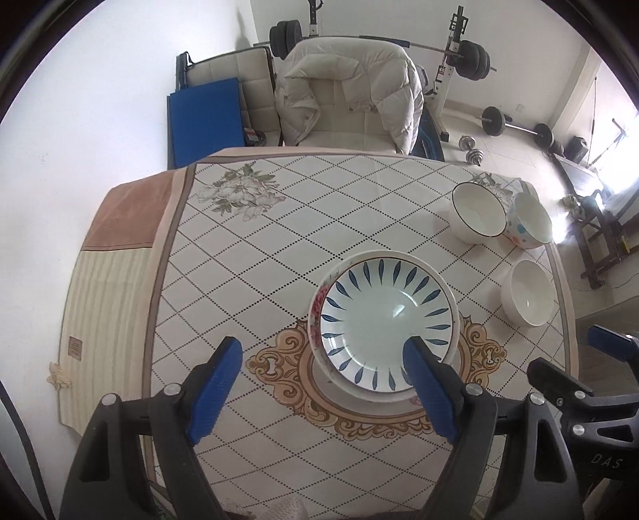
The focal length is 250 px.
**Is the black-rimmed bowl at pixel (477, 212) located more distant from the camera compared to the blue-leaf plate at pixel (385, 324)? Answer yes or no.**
Yes.

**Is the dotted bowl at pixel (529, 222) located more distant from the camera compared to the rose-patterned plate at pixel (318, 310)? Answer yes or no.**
Yes.

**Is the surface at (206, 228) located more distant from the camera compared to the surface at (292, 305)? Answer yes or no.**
Yes.

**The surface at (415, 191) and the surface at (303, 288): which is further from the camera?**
The surface at (415, 191), by depth.

